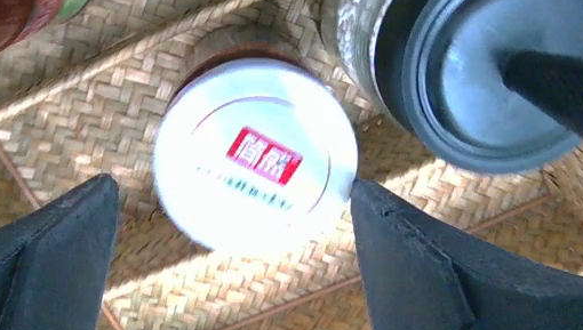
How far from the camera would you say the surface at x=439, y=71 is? approx. 0.128 meters
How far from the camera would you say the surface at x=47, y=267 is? approx. 0.092 meters
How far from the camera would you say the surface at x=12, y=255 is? approx. 0.081 meters
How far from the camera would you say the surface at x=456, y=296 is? approx. 0.082 meters
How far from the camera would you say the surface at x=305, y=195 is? approx. 0.153 meters
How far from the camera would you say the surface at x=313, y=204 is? approx. 0.155 meters
